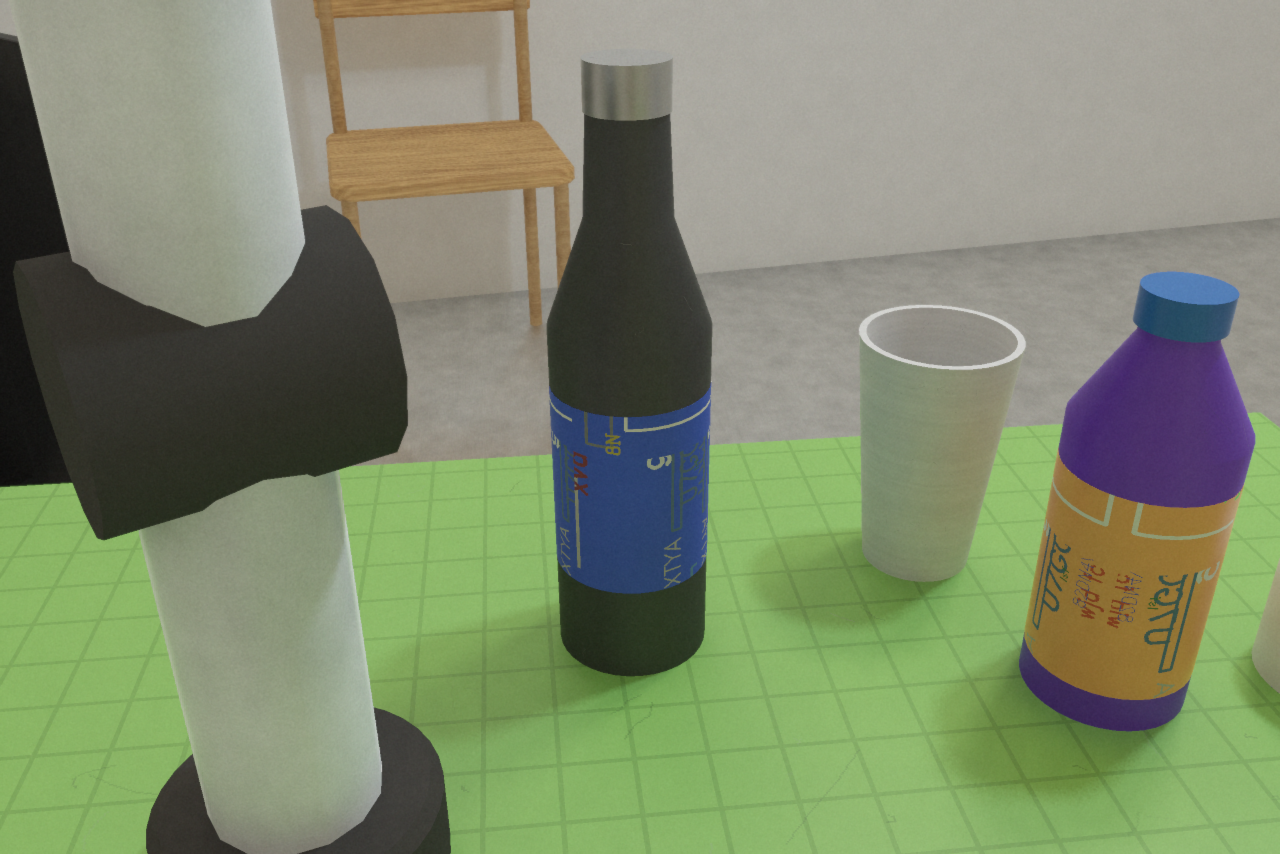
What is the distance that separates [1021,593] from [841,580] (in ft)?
0.254

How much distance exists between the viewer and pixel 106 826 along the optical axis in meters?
0.392

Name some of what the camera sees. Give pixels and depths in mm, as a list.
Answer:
- bottle (1140, 513): 389 mm

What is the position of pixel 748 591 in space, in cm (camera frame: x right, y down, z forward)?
(4.7, 7.2, 50.8)

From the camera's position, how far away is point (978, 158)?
298.9cm

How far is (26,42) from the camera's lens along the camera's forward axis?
23.8 centimetres

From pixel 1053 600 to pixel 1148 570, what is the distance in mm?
40

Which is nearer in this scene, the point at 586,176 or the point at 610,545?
the point at 586,176

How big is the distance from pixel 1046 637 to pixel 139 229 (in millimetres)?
341

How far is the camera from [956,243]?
308.8 centimetres

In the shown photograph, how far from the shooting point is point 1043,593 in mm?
433

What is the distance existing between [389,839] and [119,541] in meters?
0.275

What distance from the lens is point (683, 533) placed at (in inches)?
17.17

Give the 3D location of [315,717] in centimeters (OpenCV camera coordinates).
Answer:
(-8.9, 8.0, 32.0)

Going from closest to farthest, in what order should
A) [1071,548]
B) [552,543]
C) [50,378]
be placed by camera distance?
[50,378] < [1071,548] < [552,543]

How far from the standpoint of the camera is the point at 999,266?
2973 millimetres

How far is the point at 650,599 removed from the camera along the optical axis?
44.2cm

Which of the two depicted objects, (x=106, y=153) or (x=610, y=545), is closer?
(x=106, y=153)
